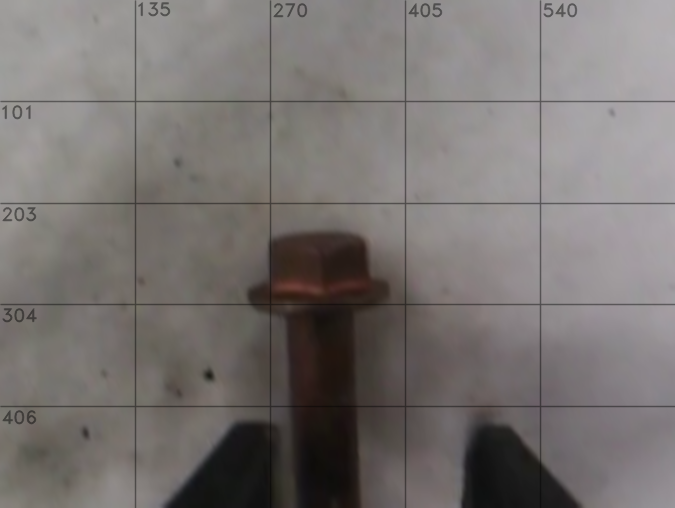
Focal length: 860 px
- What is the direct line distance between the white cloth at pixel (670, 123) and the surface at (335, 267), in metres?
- Around 0.064 m, point to point.
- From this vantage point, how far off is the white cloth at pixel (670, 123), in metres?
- Roughly 0.141 m.
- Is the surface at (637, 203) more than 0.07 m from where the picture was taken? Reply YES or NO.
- YES
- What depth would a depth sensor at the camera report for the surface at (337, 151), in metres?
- Somewhere near 0.130 m.
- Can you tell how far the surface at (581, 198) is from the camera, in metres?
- It's about 0.139 m away.
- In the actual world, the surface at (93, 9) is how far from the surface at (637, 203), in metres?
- About 0.089 m, straight-line.
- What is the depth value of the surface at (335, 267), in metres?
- It's about 0.119 m away.
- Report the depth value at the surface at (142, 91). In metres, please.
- Looks like 0.124 m.
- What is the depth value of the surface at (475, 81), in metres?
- 0.133 m or so.
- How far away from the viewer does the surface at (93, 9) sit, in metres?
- Roughly 0.121 m from the viewpoint.
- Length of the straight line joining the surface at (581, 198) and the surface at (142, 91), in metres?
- 0.071 m
